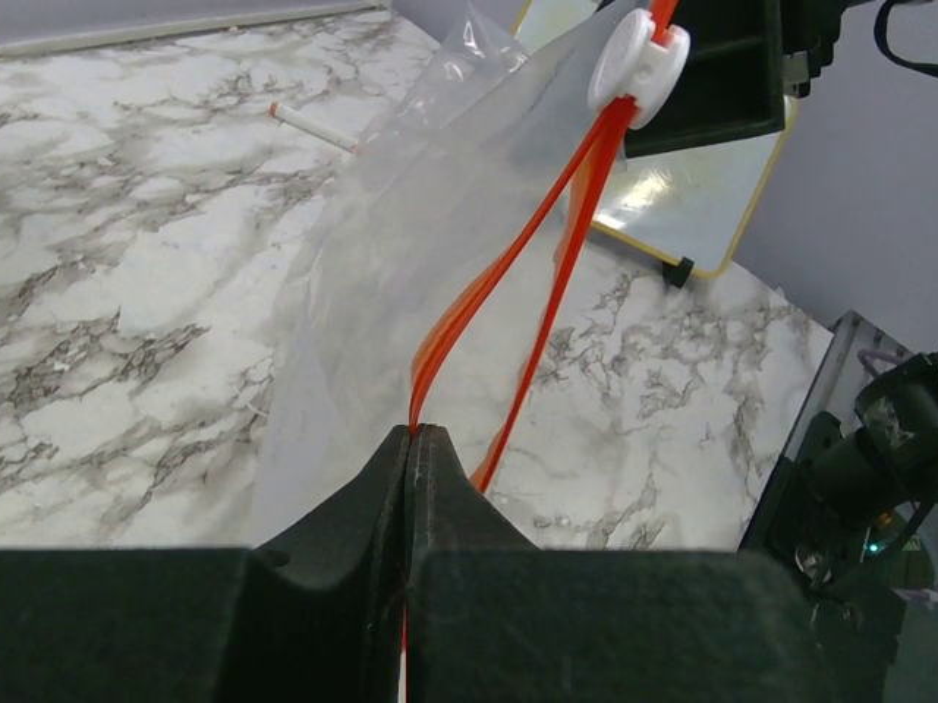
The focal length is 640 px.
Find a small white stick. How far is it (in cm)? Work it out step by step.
Position in the image: (282, 110)
Edge pixels: (270, 106), (355, 146)
Span in pixels = √((355 − 270)² + (146 − 106)²) = 94 px
Physical span ≈ 9.1 cm
Distance from the camera = focal length × physical span / span in pixels = 640 × 9.1 / 94 = 62.0 cm
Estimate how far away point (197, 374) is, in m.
0.410
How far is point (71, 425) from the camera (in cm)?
36.0
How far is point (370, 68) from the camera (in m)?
0.744
